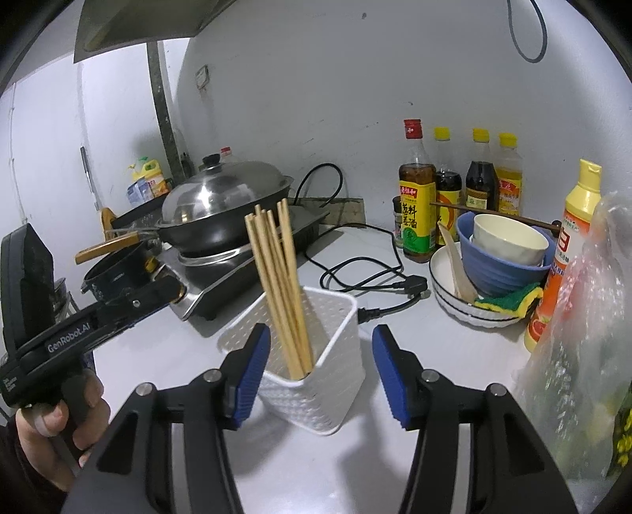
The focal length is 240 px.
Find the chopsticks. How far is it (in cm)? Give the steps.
Position in the image: (280, 276)
Edge pixels: (265, 295), (301, 287)
Size in the image = √((301 - 265)² + (295 - 287)²) = 37 px
Actual size ≈ 3.6 cm
Depth = focal length · actual size / size in the image = 240 · 3.6 / 37 = 23.4 cm
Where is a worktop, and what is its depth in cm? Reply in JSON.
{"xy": [395, 454], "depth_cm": 17.2}
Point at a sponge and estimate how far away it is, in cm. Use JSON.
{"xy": [509, 298], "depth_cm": 21.4}
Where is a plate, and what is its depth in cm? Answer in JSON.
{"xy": [454, 304], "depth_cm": 27.3}
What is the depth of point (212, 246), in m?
0.413
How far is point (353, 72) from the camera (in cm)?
41.0
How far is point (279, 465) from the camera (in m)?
0.180
